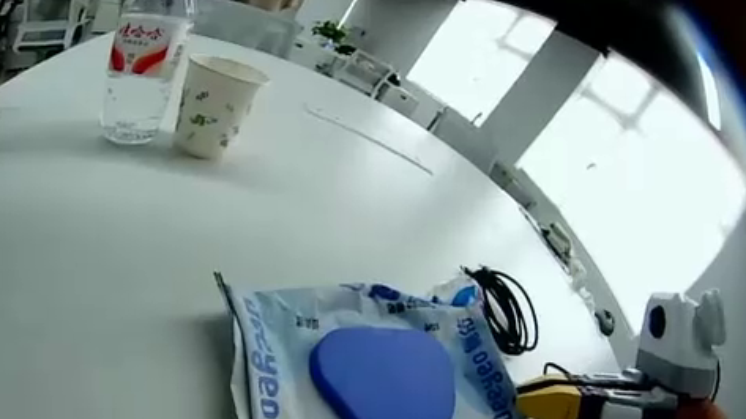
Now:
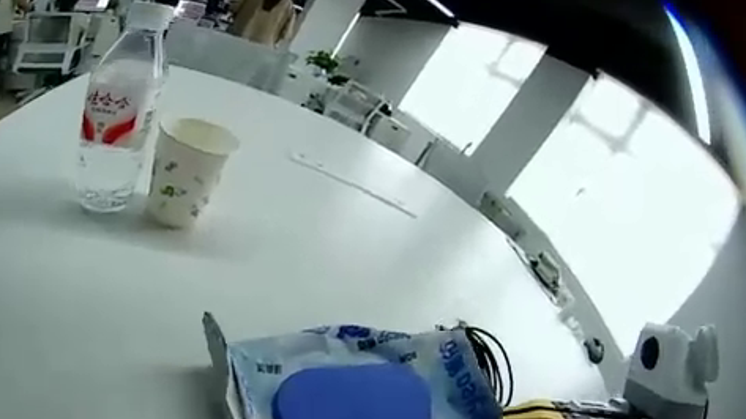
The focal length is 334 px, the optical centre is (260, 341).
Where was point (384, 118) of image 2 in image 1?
[392, 88]
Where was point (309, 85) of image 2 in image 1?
[316, 55]
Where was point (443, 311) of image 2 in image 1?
[466, 259]
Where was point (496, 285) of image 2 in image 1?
[511, 246]
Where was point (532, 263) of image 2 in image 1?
[544, 232]
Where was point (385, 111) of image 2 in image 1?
[393, 80]
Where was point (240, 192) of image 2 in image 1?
[263, 135]
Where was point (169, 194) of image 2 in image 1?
[199, 123]
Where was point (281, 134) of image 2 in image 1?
[296, 91]
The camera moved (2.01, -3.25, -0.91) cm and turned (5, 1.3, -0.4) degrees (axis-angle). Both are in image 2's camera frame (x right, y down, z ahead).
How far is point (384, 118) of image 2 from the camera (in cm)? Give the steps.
In image 1: (392, 88)
Lens distortion: too large to triangulate
Depth by eye ≈ 263.3 cm
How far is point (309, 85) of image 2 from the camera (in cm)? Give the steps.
In image 1: (316, 55)
Lens distortion: too large to triangulate
Depth by eye ≈ 250.6 cm
